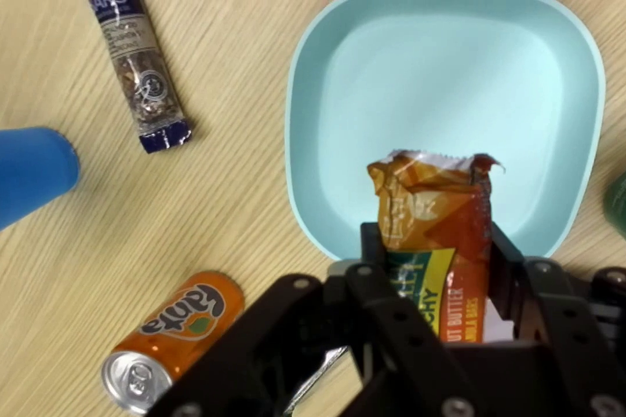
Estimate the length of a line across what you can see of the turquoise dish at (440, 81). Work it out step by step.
Physical span ≈ 19.2 cm
Edge pixels: (284, 129), (599, 129)
Apparent span = 599 - 284 = 315 px
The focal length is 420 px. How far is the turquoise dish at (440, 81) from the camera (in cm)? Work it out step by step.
Depth = focal length × physical span / apparent span = 420 × 19.2 / 315 = 25.6 cm
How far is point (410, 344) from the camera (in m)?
0.090
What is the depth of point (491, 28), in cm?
26.5
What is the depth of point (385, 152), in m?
0.303
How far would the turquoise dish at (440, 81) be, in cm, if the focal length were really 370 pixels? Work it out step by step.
Depth = focal length × physical span / apparent span = 370 × 19.2 / 315 = 22.6 cm
